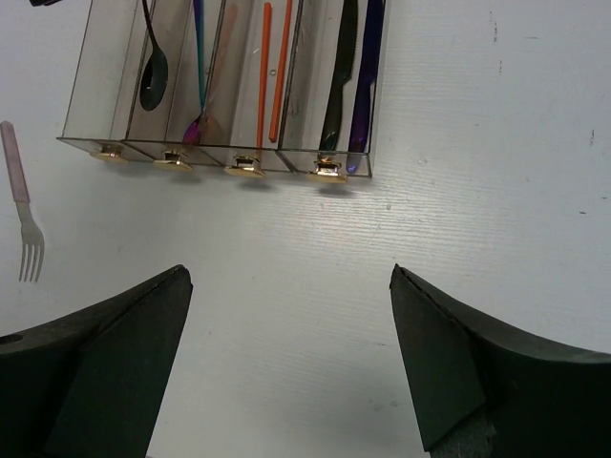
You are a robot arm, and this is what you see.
**Determine whether the surface at [561, 23] is positioned farther from the camera than the surface at [196, 77]. Return a boolean.**
false

**Give me the depth of the surface at [222, 113]. Give it in mm. Just the number.**
413

**What's the depth of the surface at [555, 311] in this frame (mm)? Just the number.**
316

**Judging from the image, how far is the surface at [15, 182] from the surface at [561, 23] (mm)? Just the number.**
633

**Which sits closer to the camera, the surface at [15, 182] or the surface at [284, 261], in this frame?**
surface at [284, 261]

**Is the surface at [229, 322] more than 300 mm from where the picture was taken? Return a boolean.**
true

**How far apart, point to point, are the surface at [229, 322] and the surface at [284, 261] (mm)? Just the number.**
84

